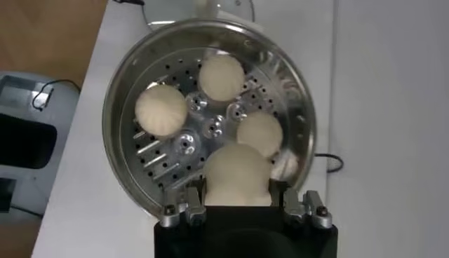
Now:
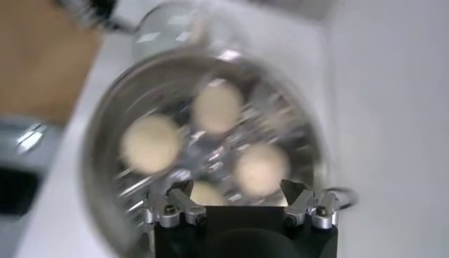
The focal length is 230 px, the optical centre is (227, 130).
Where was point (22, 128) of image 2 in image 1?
[28, 86]
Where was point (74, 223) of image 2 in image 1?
[93, 176]
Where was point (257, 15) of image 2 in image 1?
out of view
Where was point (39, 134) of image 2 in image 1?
[45, 95]
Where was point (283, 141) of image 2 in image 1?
[281, 110]
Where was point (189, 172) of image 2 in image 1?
[195, 136]
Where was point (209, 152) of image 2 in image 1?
[215, 117]
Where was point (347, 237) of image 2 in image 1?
[333, 195]
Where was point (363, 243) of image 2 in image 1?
[346, 201]
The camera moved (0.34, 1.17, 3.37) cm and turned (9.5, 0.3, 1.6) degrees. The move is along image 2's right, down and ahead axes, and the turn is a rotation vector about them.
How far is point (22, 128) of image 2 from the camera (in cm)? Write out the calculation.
In image 1: (28, 86)
Lens distortion: small
Without the rotation = (28, 86) rotated by (-9.5, -0.3, -1.6) degrees = (28, 130)
Shift in x = 28 - 22 = 6 px, too small to triangulate
Estimated depth ≈ 94.8 cm
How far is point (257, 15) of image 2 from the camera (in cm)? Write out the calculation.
In image 1: out of view, so can't triangulate
Estimated depth ≈ 67.2 cm
